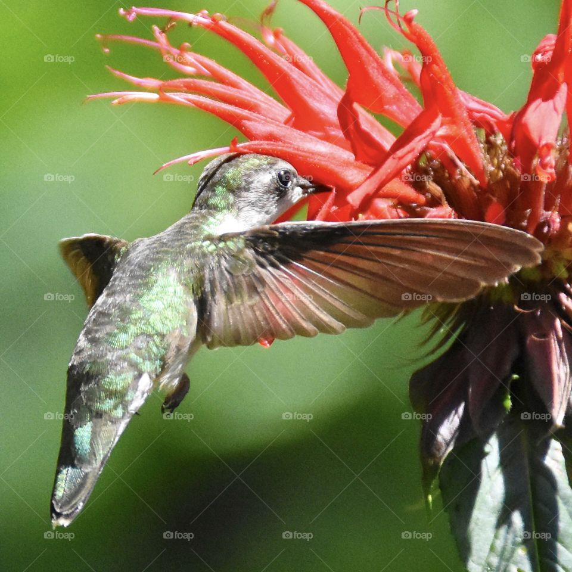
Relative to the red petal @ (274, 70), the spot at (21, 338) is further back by 1.0 inches.
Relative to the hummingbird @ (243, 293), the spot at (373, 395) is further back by 1.4 inches.
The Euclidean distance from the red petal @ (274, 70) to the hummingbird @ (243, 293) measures 1.2 inches.
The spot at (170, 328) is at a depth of 6.3 inches.
